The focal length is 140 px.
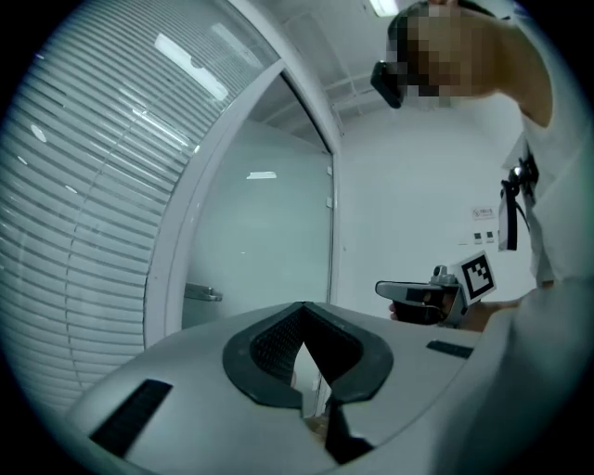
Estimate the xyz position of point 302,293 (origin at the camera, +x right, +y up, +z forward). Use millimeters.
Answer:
(23, -314, 738)

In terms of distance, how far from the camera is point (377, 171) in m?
1.245

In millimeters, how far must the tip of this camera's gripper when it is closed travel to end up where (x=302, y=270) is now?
667

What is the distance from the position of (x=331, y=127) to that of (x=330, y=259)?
1.366 metres

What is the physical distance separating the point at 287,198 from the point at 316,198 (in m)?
0.304

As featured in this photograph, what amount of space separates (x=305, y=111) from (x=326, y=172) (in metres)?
0.526

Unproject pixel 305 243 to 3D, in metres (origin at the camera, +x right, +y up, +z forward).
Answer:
(0.046, -0.041, 0.812)

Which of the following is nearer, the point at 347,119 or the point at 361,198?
the point at 361,198

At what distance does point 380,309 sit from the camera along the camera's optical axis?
3.012ft

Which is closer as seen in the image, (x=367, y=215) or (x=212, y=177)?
(x=212, y=177)

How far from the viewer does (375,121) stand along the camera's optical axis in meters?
1.434

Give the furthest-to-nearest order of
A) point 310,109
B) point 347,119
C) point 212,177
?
point 347,119 → point 310,109 → point 212,177

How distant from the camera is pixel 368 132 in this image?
143.9 cm

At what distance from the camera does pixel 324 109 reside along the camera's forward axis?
111.8 cm

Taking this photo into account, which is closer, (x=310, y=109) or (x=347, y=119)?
(x=310, y=109)

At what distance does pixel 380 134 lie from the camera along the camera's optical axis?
133.7cm

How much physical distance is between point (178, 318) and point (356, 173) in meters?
1.665

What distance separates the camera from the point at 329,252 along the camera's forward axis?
3.357 feet

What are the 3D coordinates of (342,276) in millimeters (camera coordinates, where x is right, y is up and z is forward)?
(382, -344, 1135)

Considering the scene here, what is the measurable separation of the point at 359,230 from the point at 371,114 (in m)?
1.824

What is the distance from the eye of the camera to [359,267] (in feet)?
3.589

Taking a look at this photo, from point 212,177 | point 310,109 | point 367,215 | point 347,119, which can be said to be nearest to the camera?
point 212,177

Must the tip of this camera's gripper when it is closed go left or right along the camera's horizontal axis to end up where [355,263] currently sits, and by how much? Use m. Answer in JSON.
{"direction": "right", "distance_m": 0.473}

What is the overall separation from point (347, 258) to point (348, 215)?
0.405 metres

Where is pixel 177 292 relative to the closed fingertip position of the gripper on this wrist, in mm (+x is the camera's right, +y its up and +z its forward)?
(-231, -51, 93)

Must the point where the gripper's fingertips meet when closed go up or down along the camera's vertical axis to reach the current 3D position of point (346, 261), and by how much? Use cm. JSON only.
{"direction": "down", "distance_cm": 15.9}

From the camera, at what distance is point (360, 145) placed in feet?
4.754
